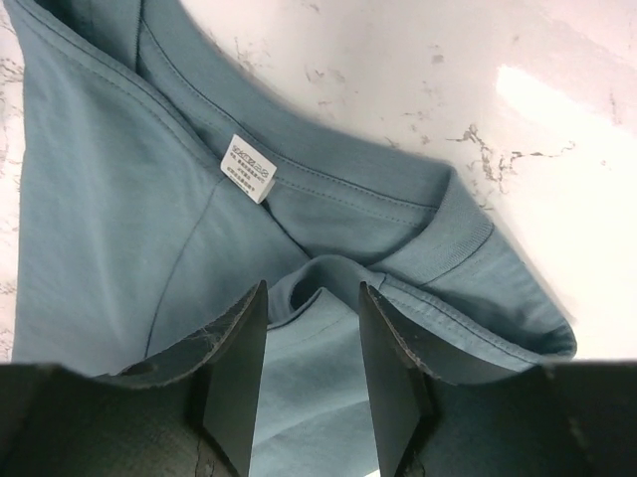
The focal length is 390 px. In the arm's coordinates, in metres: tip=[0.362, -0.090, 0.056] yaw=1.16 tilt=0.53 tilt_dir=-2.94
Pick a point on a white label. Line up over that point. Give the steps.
White label: at (249, 169)
Going straight down, the gripper lands at: (334, 257)
Offset right in the image ≈ -0.038 m
Offset up in the image ≈ 0.038 m
Image right, in the arm's axes = (cos(yaw), sin(yaw)) = (cos(1.16), sin(1.16)) = (0.399, 0.917)
Image up, in the arm's axes = (-sin(yaw), cos(yaw)) = (-0.917, 0.399)
Move = offset right × image right + offset up × image up = -0.038 × (0.399, 0.917) + 0.038 × (-0.917, 0.399) = (-0.050, -0.020) m
Goal = tip + move = (0.362, -0.090) + (-0.050, -0.020) = (0.312, -0.110) m
Distance to move = √((-0.050)² + (-0.020)²) = 0.054 m
Lined up already (within 0.02 m)? 0.054 ≥ 0.02, so no
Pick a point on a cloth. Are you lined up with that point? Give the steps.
Cloth: at (142, 242)
Going straight down, the gripper lands at: (334, 257)
Offset right in the image ≈ -0.114 m
Offset up in the image ≈ -0.013 m (as if seen from straight overhead; perspective puts the point's pixel above the landing spot)
Image right, in the arm's axes = (cos(yaw), sin(yaw)) = (cos(1.16), sin(1.16)) = (0.399, 0.917)
Image up, in the arm's axes = (-sin(yaw), cos(yaw)) = (-0.917, 0.399)
Move = offset right × image right + offset up × image up = -0.114 × (0.399, 0.917) + (-0.013) × (-0.917, 0.399) = (-0.034, -0.110) m
Goal = tip + move = (0.362, -0.090) + (-0.034, -0.110) = (0.328, -0.200) m
Distance to move = √((-0.034)² + (-0.110)²) = 0.115 m
Lined up (within 0.02 m)? 0.115 ≥ 0.02, so no
